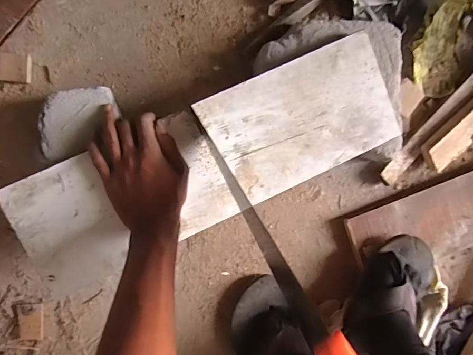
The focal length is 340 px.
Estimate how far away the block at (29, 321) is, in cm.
49.1
